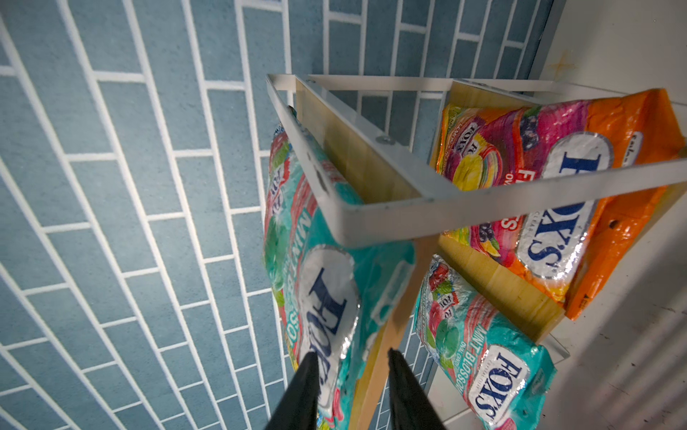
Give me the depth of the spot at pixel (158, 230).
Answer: Approximately 27.4 centimetres
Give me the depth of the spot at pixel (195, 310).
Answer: Approximately 33.4 centimetres
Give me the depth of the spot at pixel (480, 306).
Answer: Approximately 24.4 centimetres
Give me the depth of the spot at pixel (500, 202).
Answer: Approximately 7.5 centimetres
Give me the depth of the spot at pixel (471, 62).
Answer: Approximately 32.4 centimetres
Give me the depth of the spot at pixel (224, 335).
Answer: Approximately 37.1 centimetres
